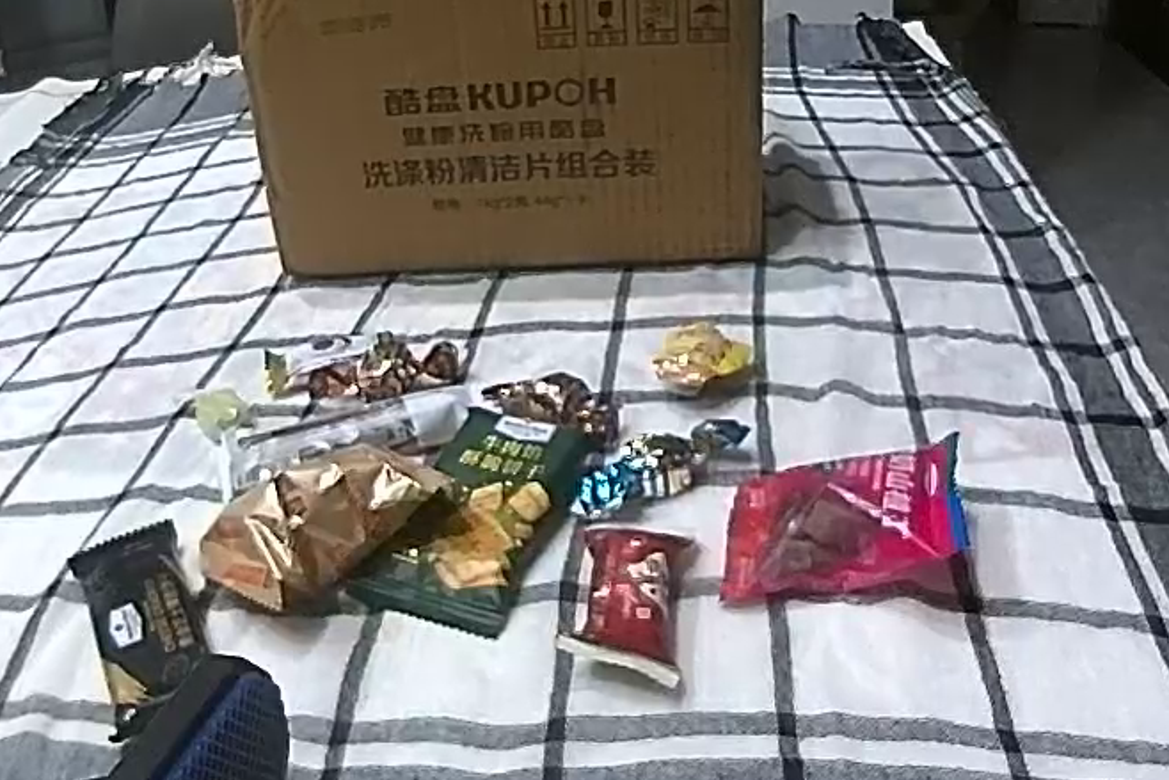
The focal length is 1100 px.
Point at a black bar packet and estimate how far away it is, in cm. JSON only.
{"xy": [146, 619], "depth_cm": 29.9}
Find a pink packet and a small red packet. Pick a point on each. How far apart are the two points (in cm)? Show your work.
Pink packet: at (842, 525), depth: about 32.4 cm
Small red packet: at (631, 601), depth: about 30.1 cm
Gap across the image: about 6.4 cm
Depth gap = 32.4 - 30.1 = 2.3 cm
Straight-line distance = sqrt(gap across the image^2 + depth gap^2) = sqrt(6.4^2 + 2.3^2) = 6.8 cm
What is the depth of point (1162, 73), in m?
3.157
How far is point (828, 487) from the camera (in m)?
0.329
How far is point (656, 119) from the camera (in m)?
0.471
